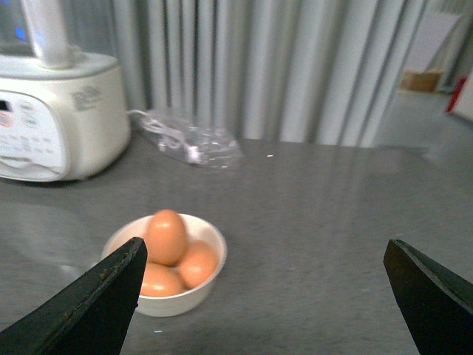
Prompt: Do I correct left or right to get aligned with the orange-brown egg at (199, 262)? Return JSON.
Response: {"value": "left"}

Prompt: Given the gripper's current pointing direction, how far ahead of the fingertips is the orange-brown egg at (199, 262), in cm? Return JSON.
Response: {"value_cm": 14.0}

